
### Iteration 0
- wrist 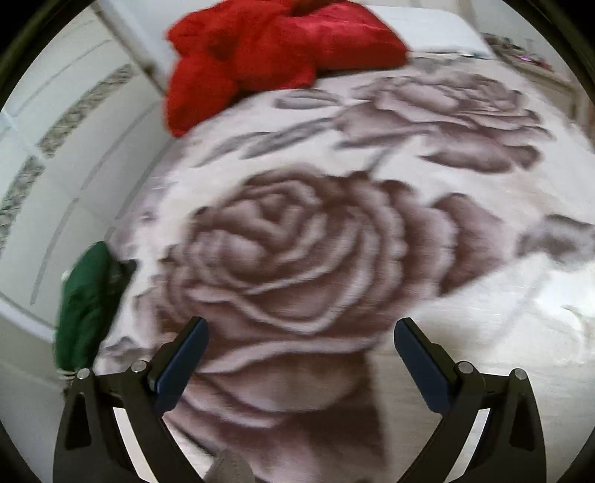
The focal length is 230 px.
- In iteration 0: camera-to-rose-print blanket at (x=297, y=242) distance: 29.9cm

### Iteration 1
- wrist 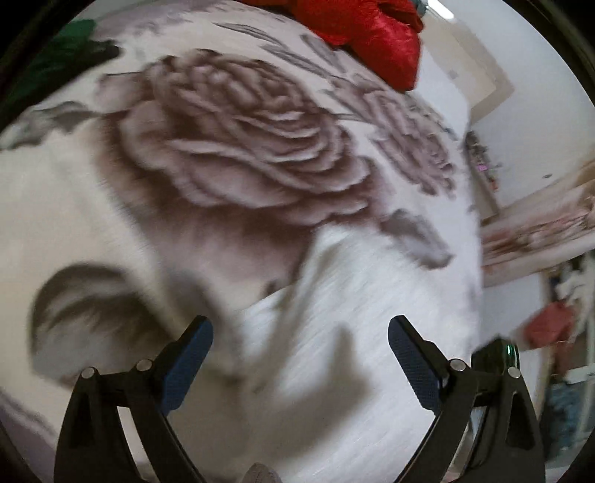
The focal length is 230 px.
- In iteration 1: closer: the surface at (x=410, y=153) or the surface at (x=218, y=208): The surface at (x=218, y=208)

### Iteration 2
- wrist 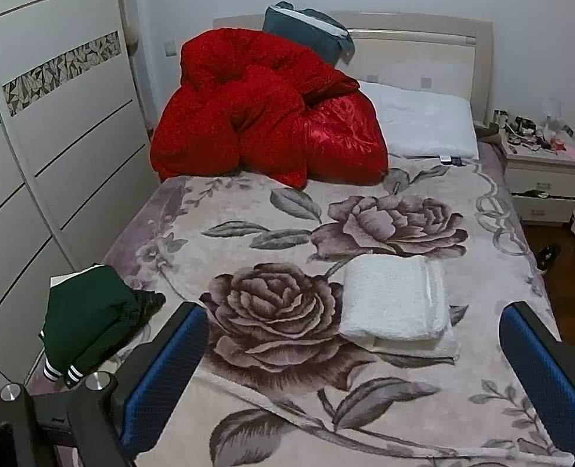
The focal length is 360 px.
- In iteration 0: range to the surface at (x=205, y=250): 35.2cm
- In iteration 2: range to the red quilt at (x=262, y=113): 131.8cm
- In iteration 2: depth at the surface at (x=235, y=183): 145.9cm
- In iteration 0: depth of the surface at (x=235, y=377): 22.6cm
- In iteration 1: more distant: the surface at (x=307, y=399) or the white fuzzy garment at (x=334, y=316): The white fuzzy garment at (x=334, y=316)
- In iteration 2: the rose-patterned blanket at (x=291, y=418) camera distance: 70.6cm
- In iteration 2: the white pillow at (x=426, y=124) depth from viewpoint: 149.1cm
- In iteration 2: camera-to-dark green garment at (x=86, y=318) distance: 84.9cm
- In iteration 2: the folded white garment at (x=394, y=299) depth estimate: 89.7cm
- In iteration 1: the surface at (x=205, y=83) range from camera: 26.5cm
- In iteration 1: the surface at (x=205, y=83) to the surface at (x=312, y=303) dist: 36.1cm
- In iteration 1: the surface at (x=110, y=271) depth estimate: 15.9cm
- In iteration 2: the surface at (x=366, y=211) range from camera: 123.1cm
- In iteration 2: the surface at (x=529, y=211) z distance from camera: 163.4cm
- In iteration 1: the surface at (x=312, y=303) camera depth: 23.7cm
